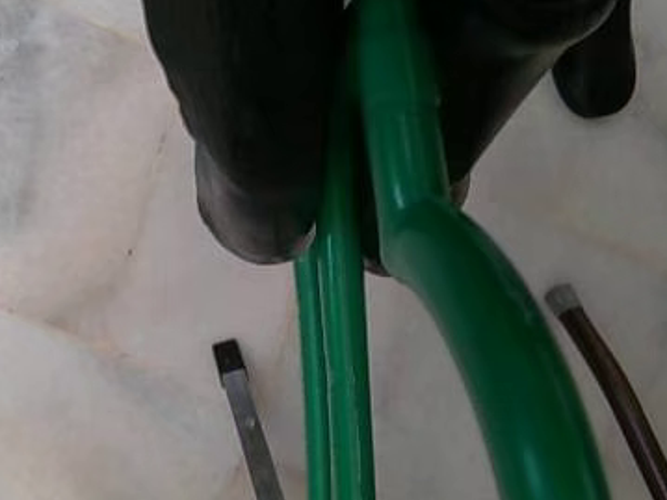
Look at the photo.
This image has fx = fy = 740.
The estimated depth of the spot at <431, 162> from the camera is 6.3cm.
The estimated depth of the spot at <586, 326> from the camera is 62.3cm.
The camera is separated from the spot at <184, 302> by 61.0cm.
From where the picture was taken, the spot at <130, 173> is about 60.2cm away.
From where the picture was taken, the spot at <563, 119> is about 65.7cm away.
The distance from the camera to the spot at <73, 62> comes out to 59.3cm.
